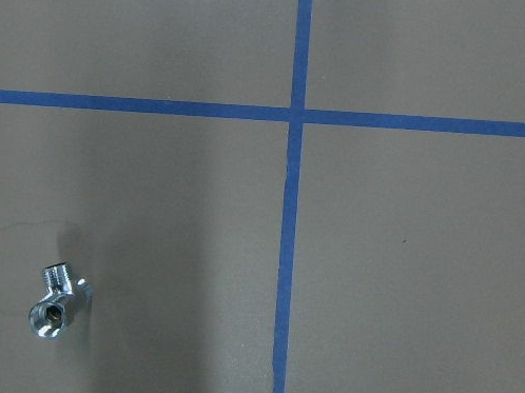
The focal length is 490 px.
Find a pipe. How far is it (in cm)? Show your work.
Pixel: (58, 303)
Opposite edges: (49, 339), (72, 272)
Span in pixels = sqrt((72 - 49)^2 + (339 - 272)^2) = 71 px
True span: about 4.4 cm
Distance from the camera = focal length * true span / span in pixels = 490 * 4.4 / 71 = 30.4 cm
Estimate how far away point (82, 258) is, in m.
0.361
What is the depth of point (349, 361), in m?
0.348
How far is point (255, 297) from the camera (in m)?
0.352
